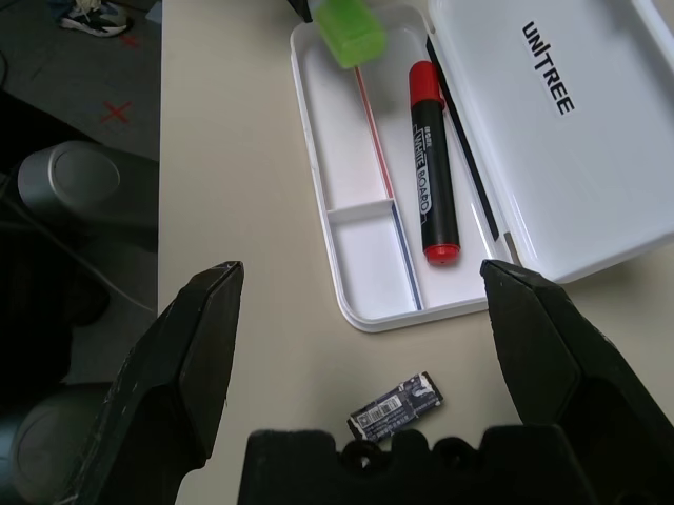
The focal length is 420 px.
1. Tell me the width of the red-and-black marker in the real world. Give it in inches.
0.6 inches
2. At what distance from the camera does the red-and-black marker appear?
A: 6.1 inches
B: 8.6 inches
B
